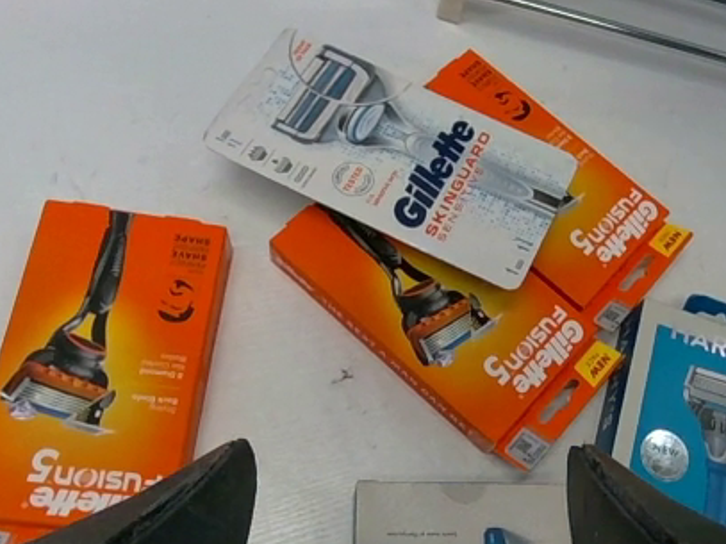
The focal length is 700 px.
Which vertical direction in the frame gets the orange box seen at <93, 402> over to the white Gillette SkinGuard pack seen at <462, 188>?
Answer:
up
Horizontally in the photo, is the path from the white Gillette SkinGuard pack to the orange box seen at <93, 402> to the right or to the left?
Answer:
left
